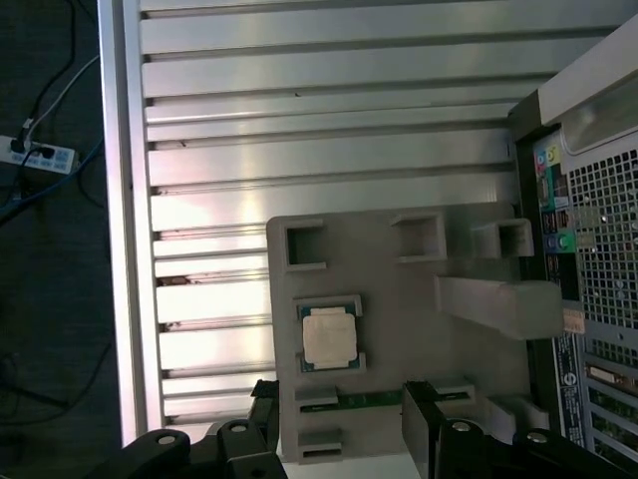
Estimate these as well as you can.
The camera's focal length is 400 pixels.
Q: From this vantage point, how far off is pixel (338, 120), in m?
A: 0.350 metres.
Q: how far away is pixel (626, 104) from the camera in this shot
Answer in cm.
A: 24.0 centimetres.
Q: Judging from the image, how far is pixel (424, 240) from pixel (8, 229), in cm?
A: 128.5 centimetres.
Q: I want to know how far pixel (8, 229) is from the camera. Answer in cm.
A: 114.2 centimetres.
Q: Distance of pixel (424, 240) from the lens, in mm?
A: 337 millimetres.
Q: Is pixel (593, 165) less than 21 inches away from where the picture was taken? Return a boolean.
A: True
